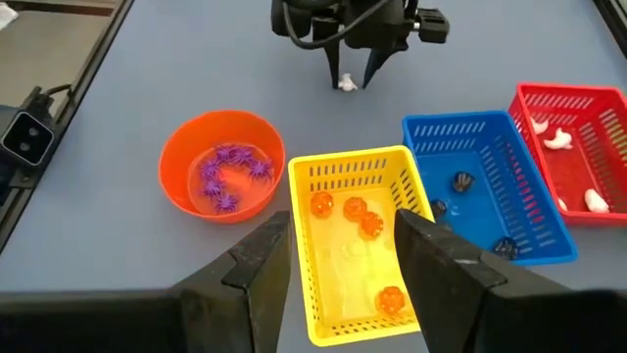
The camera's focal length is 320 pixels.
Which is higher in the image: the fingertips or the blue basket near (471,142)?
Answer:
the blue basket near (471,142)
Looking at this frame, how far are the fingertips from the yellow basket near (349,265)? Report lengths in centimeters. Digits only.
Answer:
19.7
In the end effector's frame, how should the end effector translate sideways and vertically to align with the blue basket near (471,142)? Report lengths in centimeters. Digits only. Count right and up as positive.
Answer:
(16.5, -3.1)
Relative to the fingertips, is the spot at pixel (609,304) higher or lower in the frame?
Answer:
lower
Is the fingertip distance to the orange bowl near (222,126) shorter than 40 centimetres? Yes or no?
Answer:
yes
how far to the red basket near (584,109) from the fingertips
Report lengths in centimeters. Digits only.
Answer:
39.8
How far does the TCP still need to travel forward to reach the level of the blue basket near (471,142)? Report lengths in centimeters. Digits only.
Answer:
24.3
